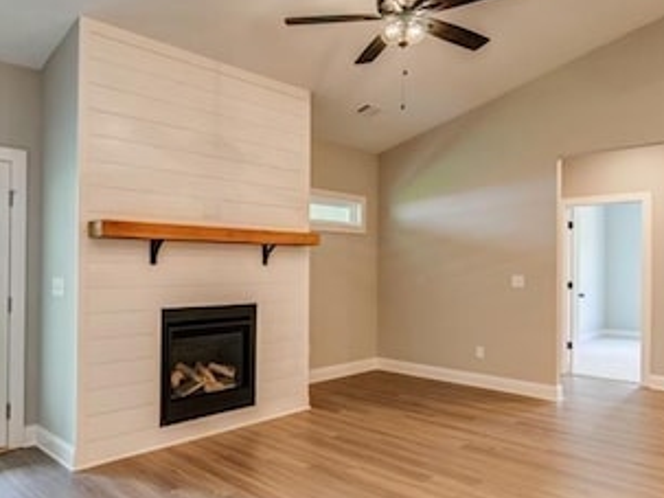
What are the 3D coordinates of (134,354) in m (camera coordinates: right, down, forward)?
(-1.43, 0.77, 3.66)

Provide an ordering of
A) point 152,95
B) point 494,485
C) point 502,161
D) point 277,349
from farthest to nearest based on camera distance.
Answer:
1. point 502,161
2. point 277,349
3. point 152,95
4. point 494,485

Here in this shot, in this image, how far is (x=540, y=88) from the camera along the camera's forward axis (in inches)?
214

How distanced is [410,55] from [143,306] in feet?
10.2

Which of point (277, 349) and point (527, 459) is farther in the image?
point (277, 349)

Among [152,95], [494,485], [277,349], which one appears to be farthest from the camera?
[277,349]

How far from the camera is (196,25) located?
3.77 m

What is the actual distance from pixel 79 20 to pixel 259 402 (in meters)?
3.23

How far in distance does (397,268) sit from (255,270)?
8.55 ft

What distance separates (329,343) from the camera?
630 centimetres

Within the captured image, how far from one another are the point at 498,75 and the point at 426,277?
7.84 feet

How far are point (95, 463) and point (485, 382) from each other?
4.10 m

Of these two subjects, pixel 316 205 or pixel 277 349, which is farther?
pixel 316 205

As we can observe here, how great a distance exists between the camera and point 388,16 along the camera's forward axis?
2.97 metres

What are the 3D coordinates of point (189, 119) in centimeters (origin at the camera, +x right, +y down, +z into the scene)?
(-112, -100, 404)

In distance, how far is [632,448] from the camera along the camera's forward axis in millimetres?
3934

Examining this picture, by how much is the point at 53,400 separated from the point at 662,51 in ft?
18.7

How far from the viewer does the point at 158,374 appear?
3.78m

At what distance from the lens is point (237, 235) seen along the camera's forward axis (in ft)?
13.5

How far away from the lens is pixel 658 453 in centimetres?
384

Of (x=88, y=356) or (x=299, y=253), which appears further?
(x=299, y=253)

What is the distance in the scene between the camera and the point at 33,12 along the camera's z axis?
11.0ft

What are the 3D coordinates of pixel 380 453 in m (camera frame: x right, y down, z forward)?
(0.34, 1.50, 3.77)
